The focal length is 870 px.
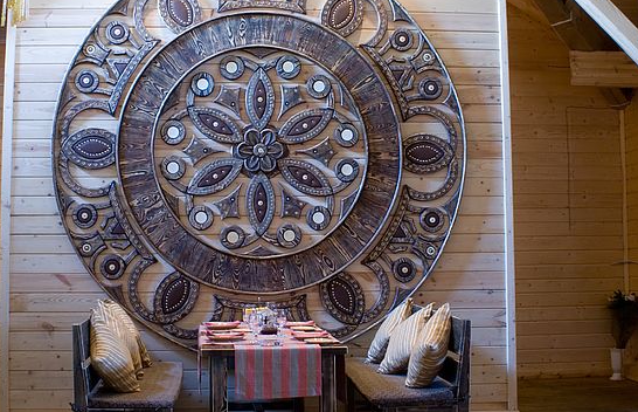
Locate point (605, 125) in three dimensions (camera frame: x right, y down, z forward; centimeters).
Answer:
(267, -75, 819)

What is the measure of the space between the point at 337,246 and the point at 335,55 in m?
1.25

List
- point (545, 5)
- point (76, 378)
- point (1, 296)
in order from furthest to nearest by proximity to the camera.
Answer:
point (545, 5), point (1, 296), point (76, 378)

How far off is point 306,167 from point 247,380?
1819mm

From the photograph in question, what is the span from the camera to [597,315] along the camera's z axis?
7995 millimetres

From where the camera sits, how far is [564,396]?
6.85 meters

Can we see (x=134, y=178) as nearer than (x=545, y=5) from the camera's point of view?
Yes

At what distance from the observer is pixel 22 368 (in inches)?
214

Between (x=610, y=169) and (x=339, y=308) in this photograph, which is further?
(x=610, y=169)

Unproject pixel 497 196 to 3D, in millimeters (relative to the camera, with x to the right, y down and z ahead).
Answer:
(1185, -68, 5834)

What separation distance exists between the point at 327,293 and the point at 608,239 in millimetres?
3587

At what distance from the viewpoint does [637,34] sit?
5661mm

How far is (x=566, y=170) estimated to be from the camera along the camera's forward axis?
8072 millimetres

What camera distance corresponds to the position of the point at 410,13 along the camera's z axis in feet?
19.2

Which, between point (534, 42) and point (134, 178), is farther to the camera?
point (534, 42)

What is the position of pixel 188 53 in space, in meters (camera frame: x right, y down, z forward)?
(-0.85, -0.99, 5.59)

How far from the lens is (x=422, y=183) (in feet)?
18.9

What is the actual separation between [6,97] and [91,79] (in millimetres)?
568

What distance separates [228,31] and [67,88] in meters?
1.11

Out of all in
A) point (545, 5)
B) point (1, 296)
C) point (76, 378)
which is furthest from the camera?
point (545, 5)

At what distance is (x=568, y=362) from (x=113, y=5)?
507 centimetres

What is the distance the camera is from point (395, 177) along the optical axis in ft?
18.7

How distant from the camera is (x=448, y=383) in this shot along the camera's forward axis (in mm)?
4548
